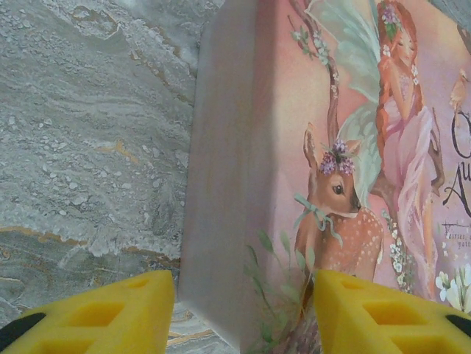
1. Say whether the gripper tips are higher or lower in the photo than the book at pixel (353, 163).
In the photo, the gripper tips appear lower than the book at pixel (353, 163).
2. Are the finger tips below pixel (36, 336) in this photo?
No.
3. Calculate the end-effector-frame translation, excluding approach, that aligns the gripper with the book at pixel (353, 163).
1.7 inches right and 1.1 inches up, roughly.
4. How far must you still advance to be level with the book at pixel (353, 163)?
It's 1.4 inches.
